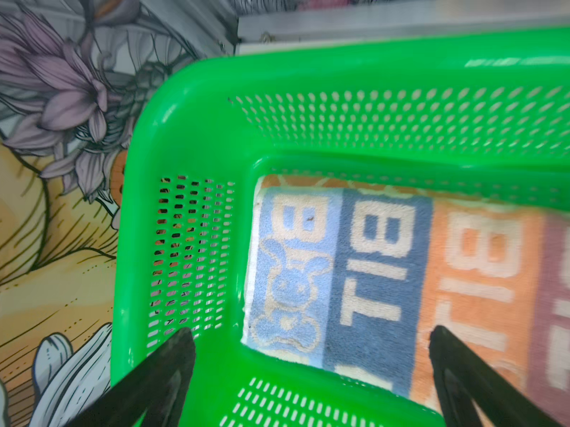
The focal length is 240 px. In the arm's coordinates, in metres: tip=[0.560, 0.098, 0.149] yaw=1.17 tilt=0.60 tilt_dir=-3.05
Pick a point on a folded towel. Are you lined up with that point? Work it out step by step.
Folded towel: at (387, 288)
Spot straight below the gripper: (347, 286)
Offset right in the picture ≈ 0.027 m
Offset up in the picture ≈ 0.000 m
Picture right, in the arm's axes = (cos(yaw), sin(yaw)) = (cos(1.17), sin(1.17)) = (0.390, 0.921)
Picture up, in the arm's axes = (-sin(yaw), cos(yaw)) = (-0.921, 0.390)
Move = offset right × picture right + offset up × picture up = 0.027 × (0.390, 0.921) + 0.000 × (-0.921, 0.390) = (0.011, 0.025) m
Target = tip + move = (0.560, 0.098) + (0.011, 0.025) = (0.571, 0.123) m
Length of the move = √(0.011² + 0.025²) = 0.027 m
Lined up (within 0.02 m)? 0.027 ≥ 0.02, so no
